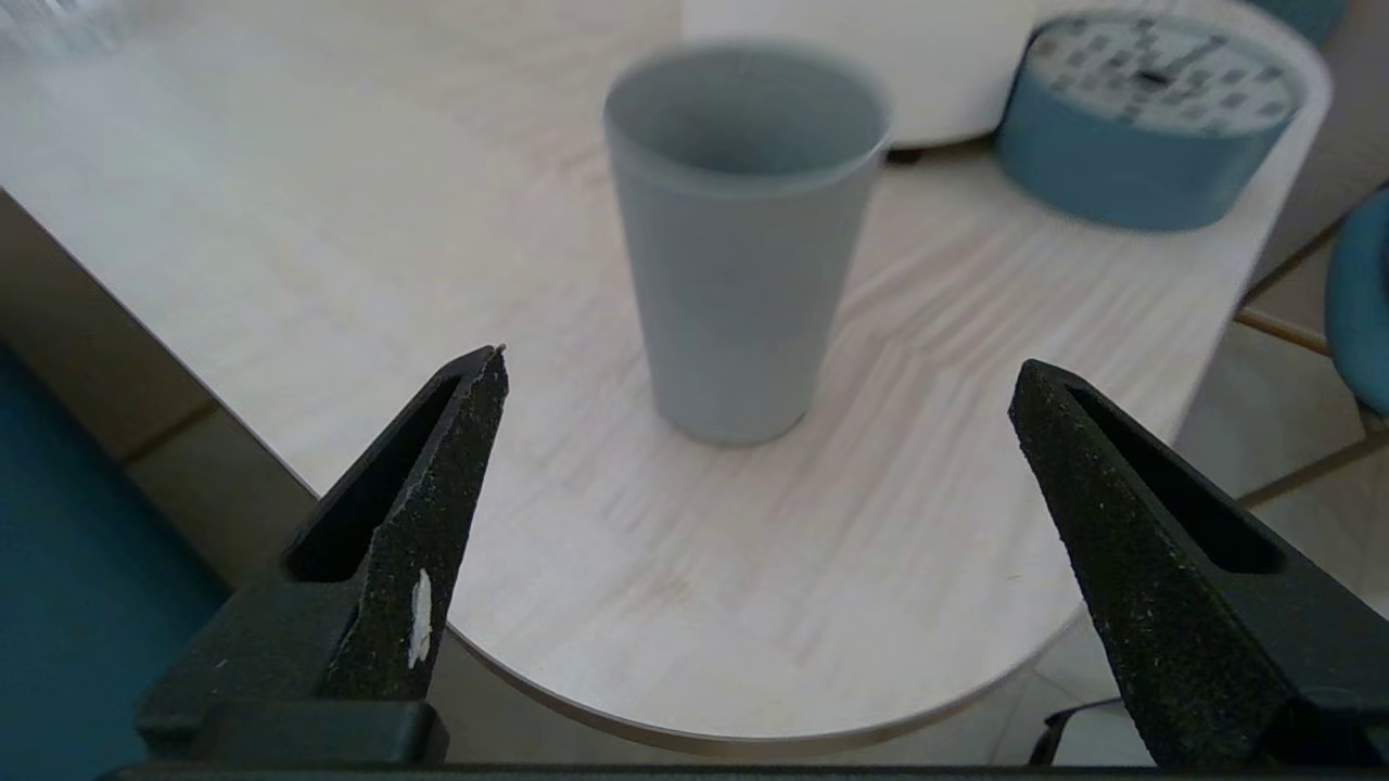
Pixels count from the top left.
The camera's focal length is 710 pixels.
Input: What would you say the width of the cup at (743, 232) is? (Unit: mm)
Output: Probably around 71 millimeters.
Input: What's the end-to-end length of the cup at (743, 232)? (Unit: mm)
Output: I'd say 134 millimeters.
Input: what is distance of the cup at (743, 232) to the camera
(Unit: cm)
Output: The cup at (743, 232) sits about 19.3 centimeters away.
